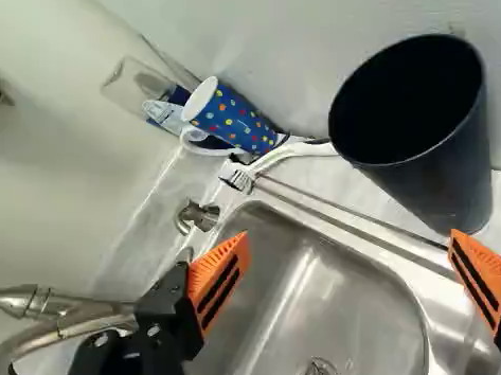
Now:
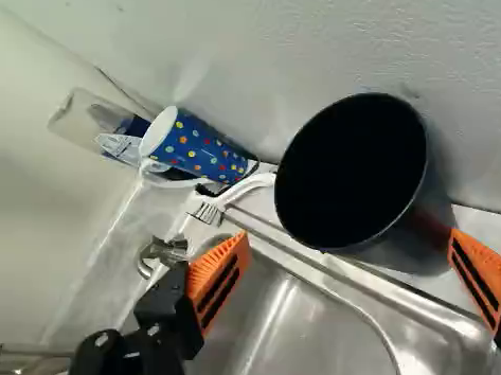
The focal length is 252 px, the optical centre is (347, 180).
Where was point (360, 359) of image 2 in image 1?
[378, 328]
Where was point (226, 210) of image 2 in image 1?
[256, 178]
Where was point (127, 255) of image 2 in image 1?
[165, 217]
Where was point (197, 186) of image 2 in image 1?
[231, 155]
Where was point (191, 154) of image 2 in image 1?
[228, 122]
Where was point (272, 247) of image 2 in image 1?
[298, 210]
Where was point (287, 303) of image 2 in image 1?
[310, 271]
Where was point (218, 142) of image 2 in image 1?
[252, 114]
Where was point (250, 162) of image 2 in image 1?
[279, 135]
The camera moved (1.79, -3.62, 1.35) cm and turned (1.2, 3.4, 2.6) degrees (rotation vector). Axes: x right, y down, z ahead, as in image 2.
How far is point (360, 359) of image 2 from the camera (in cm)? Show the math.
Same point in image 1: (378, 328)
Lens distortion: small
With the camera's turn undone = (378, 328) rotated by (-1.2, -3.4, -2.6) degrees = (370, 333)
Disparity in y = 333 - 359 = -26 px
Pixels from centre = 333 - 180 = 153 px
Depth = (focal length · move down - pixels from centre · move ahead) / disparity = (252 · (-3.62) - 153 · 1.35) / (-26) = (-912.24 - 206.55) / (-26) = -1118.79 / (-26) = 43.0 cm
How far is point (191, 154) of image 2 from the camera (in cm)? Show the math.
Same point in image 1: (228, 122)
Lens distortion: small
With the camera's turn undone = (228, 122) rotated by (-1.2, -3.4, -2.6) degrees = (207, 132)
Disparity in y = 132 - 154 = -22 px
Pixels from centre = 132 - 180 = -48 px
Depth = (focal length · move down - pixels from centre · move ahead) / disparity = (252 · (-3.62) - (-48) · 1.35) / (-22) = (-912.24 - (-64.8)) / (-22) = -847.44 / (-22) = 38.5 cm
